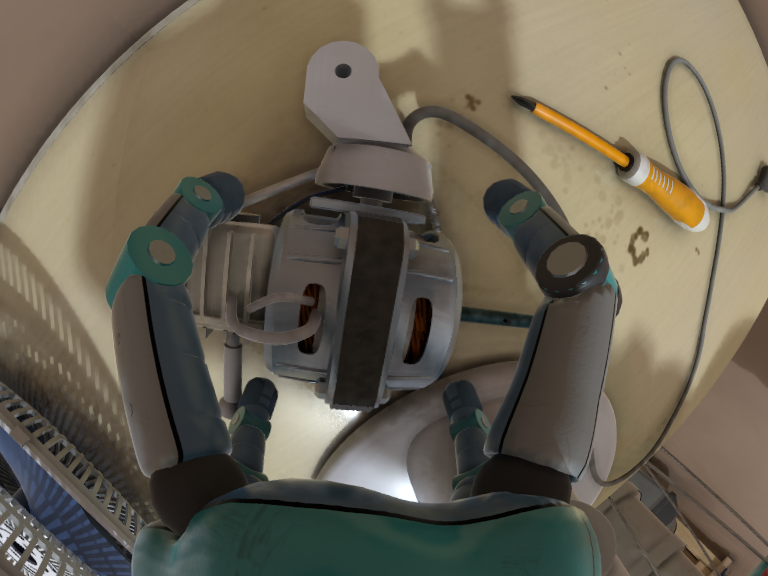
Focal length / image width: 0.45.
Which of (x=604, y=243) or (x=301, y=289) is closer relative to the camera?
(x=301, y=289)

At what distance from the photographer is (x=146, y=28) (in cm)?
13.6

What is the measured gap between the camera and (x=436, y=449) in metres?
0.18

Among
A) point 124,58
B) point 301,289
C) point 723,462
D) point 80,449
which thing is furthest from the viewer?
point 723,462

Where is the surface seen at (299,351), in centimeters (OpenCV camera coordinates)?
(-2.8, 2.1, 11.4)

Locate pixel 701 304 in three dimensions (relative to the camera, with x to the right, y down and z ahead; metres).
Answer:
(0.306, 0.016, 0.237)

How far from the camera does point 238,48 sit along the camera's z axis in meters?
0.14

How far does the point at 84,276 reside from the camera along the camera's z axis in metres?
0.16

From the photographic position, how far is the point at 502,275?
0.641ft

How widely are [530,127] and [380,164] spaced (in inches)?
4.74

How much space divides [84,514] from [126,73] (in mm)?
283

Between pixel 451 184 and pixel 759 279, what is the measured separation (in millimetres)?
453

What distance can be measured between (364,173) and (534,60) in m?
0.15

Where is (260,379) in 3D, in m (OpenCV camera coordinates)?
(-0.054, 0.040, 0.142)

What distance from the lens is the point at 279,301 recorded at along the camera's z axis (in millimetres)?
102

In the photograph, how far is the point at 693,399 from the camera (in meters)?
0.27

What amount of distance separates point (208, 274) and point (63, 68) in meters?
0.17

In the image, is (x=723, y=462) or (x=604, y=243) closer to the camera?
(x=604, y=243)

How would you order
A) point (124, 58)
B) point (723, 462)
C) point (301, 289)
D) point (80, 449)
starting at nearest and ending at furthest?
point (301, 289)
point (124, 58)
point (80, 449)
point (723, 462)

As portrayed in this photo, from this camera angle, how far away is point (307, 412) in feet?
0.64

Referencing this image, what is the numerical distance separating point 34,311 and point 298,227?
218 mm

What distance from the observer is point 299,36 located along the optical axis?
149mm
